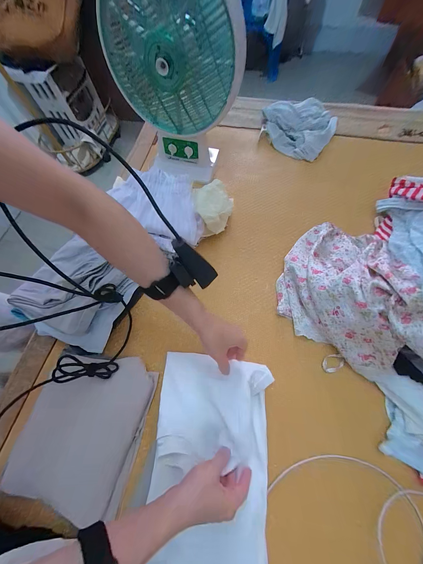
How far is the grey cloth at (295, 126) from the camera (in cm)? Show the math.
Opposite edges: (262, 129), (336, 129)
Actual size ≈ 24.1 cm
Size in the image = 336 − 262 = 74 px
Focal length ≈ 210 px
Distance = focal length × actual size / size in the image = 210 × 24.1 / 74 = 68.4 cm
